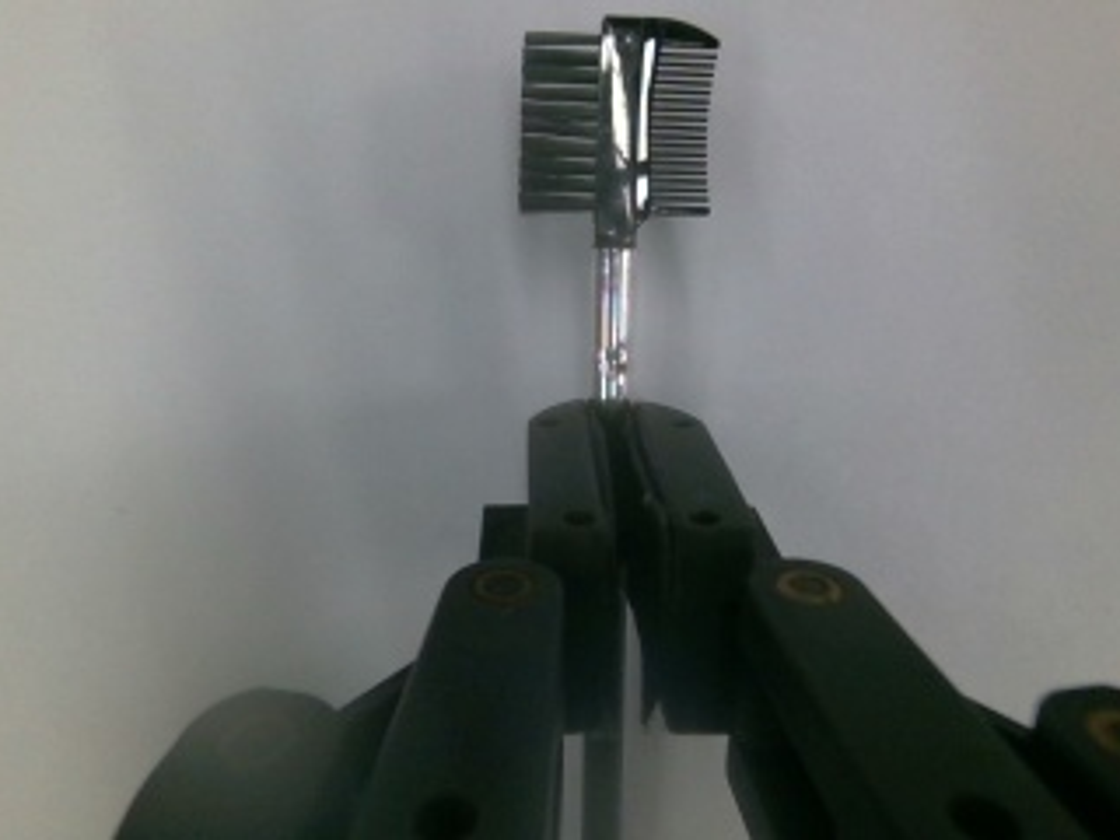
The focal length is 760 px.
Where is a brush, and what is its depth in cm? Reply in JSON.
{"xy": [617, 85], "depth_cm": 8.6}
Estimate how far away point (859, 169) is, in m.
0.115
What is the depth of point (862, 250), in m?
0.116
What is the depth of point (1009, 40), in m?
0.112
